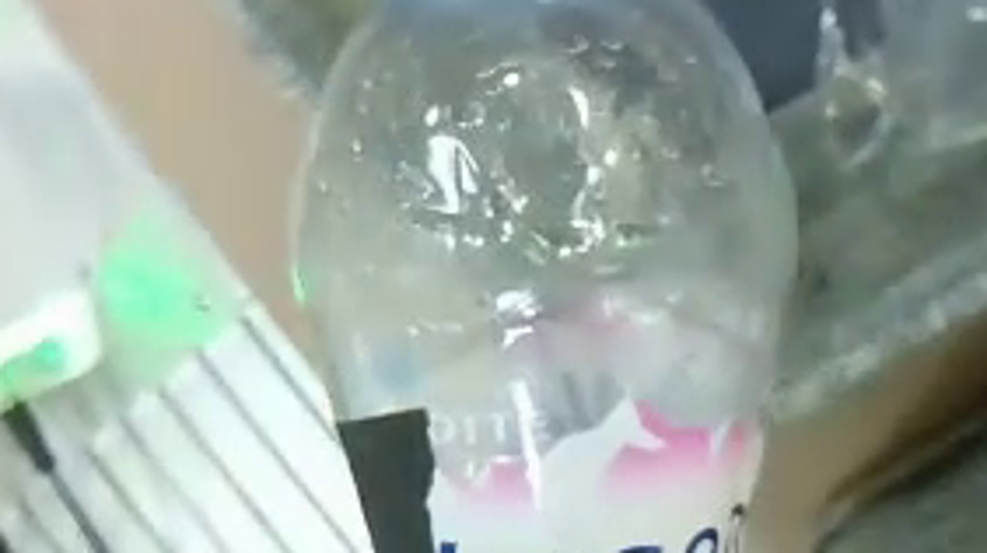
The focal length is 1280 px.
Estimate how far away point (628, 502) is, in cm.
9.6
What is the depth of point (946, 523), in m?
0.280
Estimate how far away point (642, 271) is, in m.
0.095
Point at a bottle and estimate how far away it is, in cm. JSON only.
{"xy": [540, 201], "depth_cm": 9.5}
